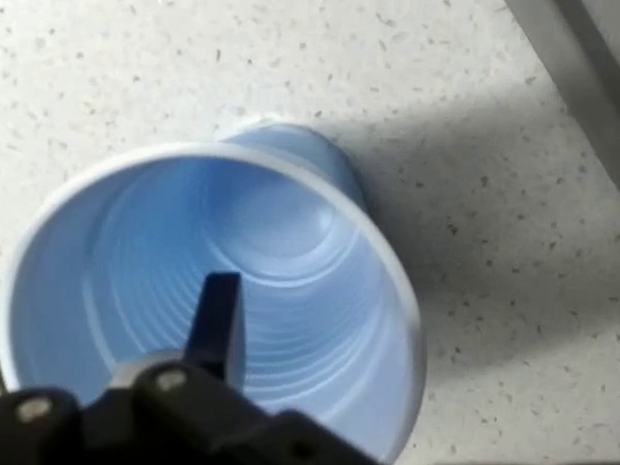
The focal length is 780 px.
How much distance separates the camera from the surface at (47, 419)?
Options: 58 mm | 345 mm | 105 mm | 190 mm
105 mm
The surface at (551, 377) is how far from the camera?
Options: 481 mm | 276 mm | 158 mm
276 mm
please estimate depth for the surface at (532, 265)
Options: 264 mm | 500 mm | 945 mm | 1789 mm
264 mm
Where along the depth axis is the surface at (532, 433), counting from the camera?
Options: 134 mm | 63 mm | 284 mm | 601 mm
284 mm
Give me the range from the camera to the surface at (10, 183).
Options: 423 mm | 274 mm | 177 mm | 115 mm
274 mm
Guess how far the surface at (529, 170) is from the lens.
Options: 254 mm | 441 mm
254 mm
